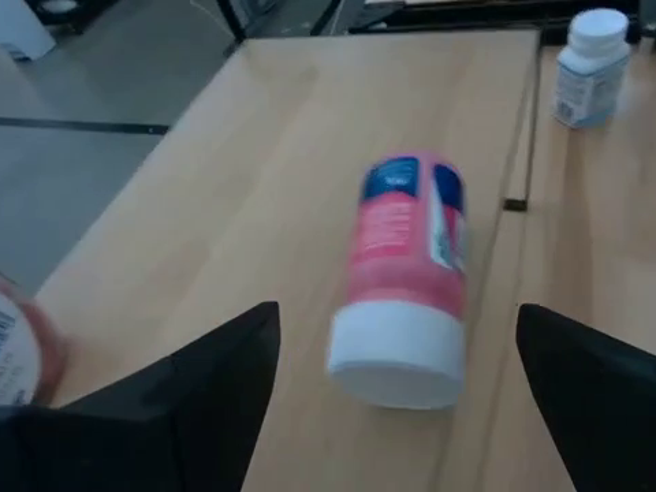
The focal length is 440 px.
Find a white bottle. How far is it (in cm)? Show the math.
Location: (593, 56)
Opposite edges: (557, 59), (622, 76)
Span in the image = sqrt((622 - 557)^2 + (76 - 59)^2) = 67 px
True span: about 5.4 cm
Distance = focal length * true span / span in the image = 440 * 5.4 / 67 = 35.5 cm
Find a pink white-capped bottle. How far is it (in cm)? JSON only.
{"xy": [397, 346], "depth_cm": 10.9}
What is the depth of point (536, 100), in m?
0.426
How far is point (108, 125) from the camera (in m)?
2.176
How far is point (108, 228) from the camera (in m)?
0.219
